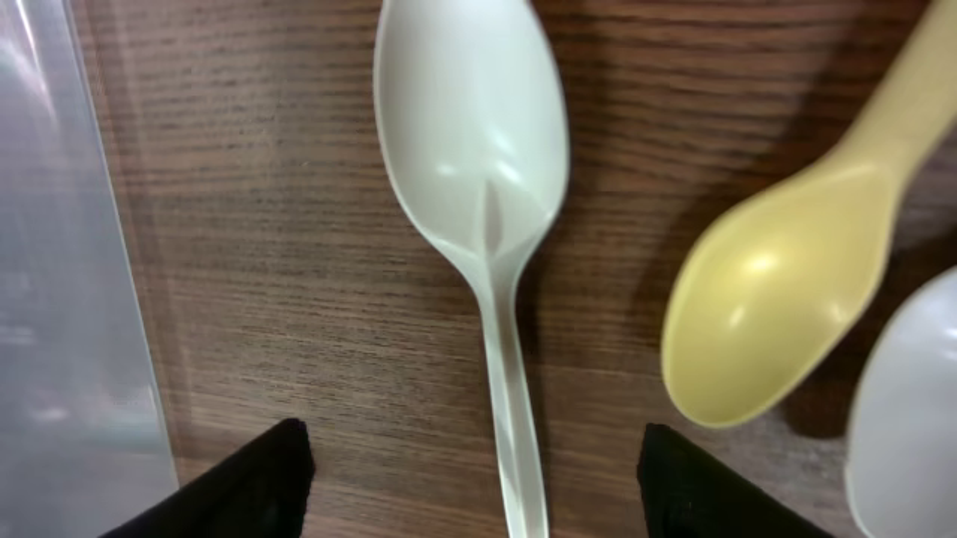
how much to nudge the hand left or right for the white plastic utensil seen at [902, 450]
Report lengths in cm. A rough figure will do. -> About 9 cm to the right.
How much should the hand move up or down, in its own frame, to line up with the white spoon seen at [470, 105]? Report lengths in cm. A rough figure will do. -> It's 6 cm up in the gripper's frame.
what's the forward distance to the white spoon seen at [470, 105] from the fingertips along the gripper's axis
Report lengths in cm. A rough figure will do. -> That'd be 3 cm.
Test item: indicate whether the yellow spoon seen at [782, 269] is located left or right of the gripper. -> From what I can see, right.
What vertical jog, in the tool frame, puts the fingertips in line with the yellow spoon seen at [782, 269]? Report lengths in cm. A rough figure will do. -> Move 3 cm up.
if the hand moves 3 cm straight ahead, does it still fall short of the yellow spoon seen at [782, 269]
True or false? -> false
